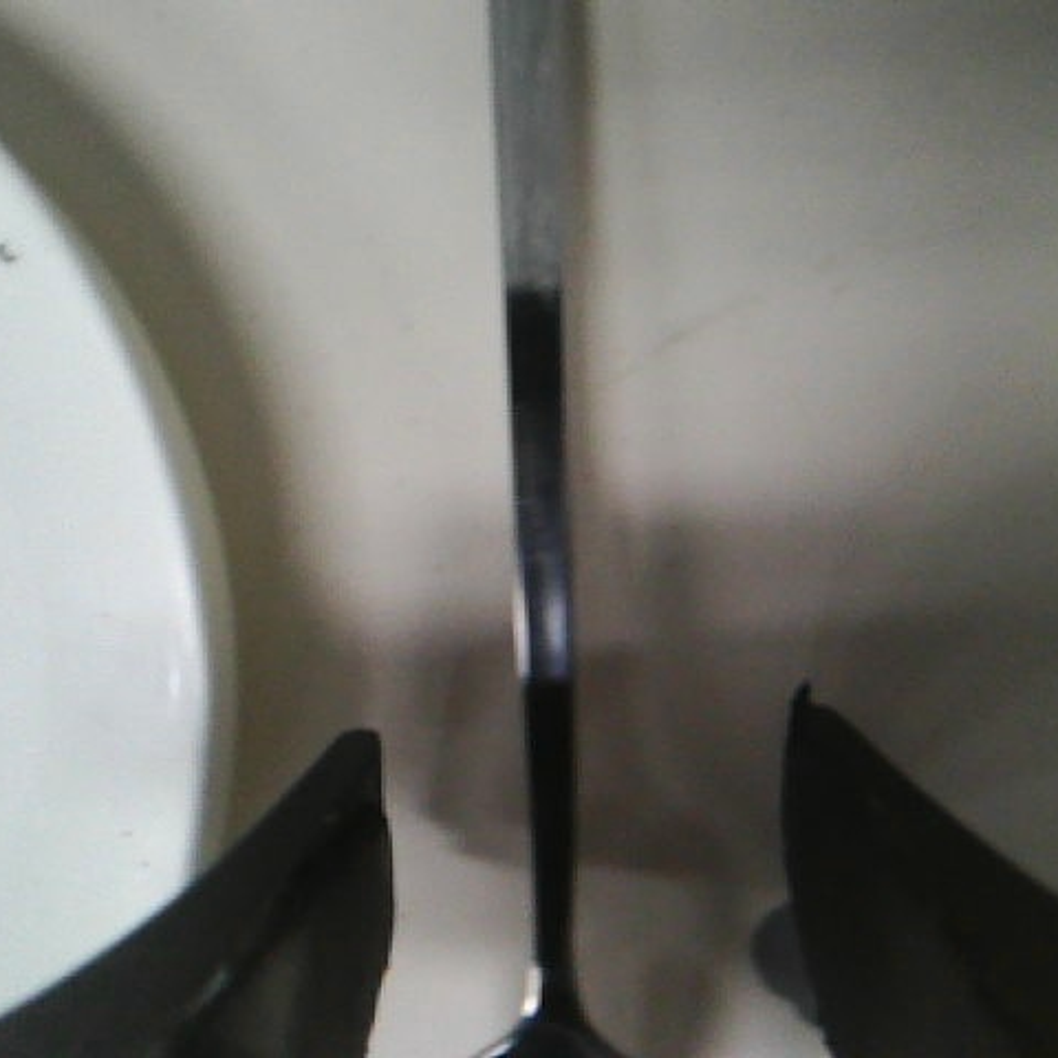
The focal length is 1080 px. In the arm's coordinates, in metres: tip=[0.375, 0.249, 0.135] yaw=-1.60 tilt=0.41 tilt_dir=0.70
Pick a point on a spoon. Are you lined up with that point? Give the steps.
Spoon: pixel (541, 677)
Going straight down, the gripper lands at: (624, 764)
Gap right in the picture ≈ -0.010 m
Gap up in the picture ≈ 0.011 m
Picture right, in the arm's axes = (cos(yaw), sin(yaw)) = (cos(-1.60), sin(-1.60)) = (-0.029, -1.000)
Picture up, in the arm's axes = (-sin(yaw), cos(yaw)) = (1.000, -0.029)
Move = gap right · picture right + gap up · picture up = -0.010 · (-0.029, -1.000) + 0.011 · (1.000, -0.029) = (0.011, 0.010) m
Target = tip + move = (0.375, 0.249) + (0.011, 0.010) = (0.386, 0.259) m
Distance to move = √(0.011² + 0.010²) = 0.015 m
Lined up (within 0.02 m)? 0.015 < 0.02, so yes
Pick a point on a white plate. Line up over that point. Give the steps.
White plate: pixel (51, 688)
Going straight down, the gripper lands at: (624, 764)
Gap right in the picture ≈ -0.076 m
Gap up in the picture ≈ 0.008 m
Picture right, in the arm's axes = (cos(yaw), sin(yaw)) = (cos(-1.60), sin(-1.60)) = (-0.029, -1.000)
Picture up, in the arm's axes = (-sin(yaw), cos(yaw)) = (1.000, -0.029)
Move = gap right · picture right + gap up · picture up = -0.076 · (-0.029, -1.000) + 0.008 · (1.000, -0.029) = (0.010, 0.076) m
Target = tip + move = (0.375, 0.249) + (0.010, 0.076) = (0.385, 0.325) m
Distance to move = √(0.010² + 0.076²) = 0.077 m
Lined up before the move (within 0.02 m)? 0.077 ≥ 0.02, so no
